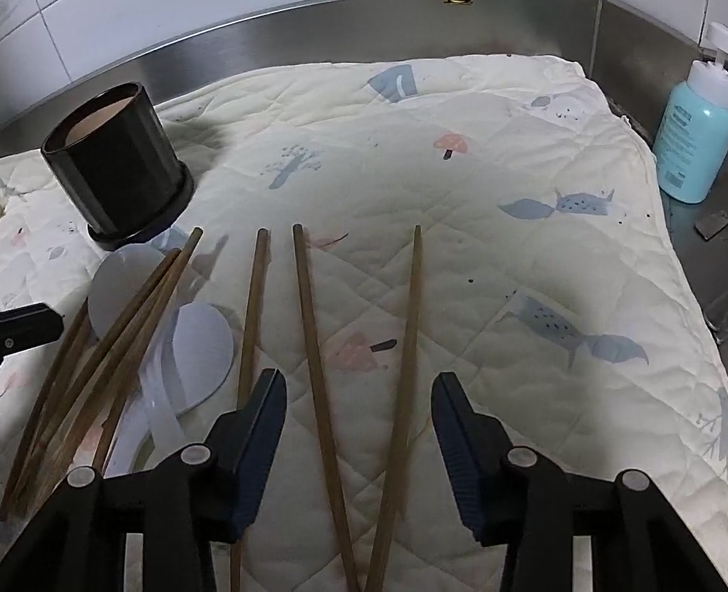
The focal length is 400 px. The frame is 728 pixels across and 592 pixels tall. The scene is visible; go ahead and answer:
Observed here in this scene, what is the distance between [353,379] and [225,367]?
0.075 m

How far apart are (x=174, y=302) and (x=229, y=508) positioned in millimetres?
212

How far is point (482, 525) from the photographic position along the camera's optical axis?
0.218ft

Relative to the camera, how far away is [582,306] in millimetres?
212

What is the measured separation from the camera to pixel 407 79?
1.131ft

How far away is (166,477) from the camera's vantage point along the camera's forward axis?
0.067 meters

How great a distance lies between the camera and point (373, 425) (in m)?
0.191

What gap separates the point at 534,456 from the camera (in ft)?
0.248

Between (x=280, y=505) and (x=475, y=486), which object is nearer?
(x=475, y=486)

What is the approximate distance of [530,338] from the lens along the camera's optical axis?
206 millimetres

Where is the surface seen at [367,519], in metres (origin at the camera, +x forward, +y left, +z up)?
(0.164, -0.002, -0.104)

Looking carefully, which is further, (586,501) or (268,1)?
(268,1)

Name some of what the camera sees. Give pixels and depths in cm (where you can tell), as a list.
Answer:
- quilted cream cloth (482, 137): 31.1 cm
- blue soap bottle (694, 132)

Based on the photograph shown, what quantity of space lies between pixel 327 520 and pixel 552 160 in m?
0.296

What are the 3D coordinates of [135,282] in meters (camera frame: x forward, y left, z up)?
(0.248, 0.162, 0.008)

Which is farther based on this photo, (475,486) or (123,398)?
(123,398)

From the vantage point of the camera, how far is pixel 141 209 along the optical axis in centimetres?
28.2

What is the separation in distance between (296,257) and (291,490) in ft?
0.486
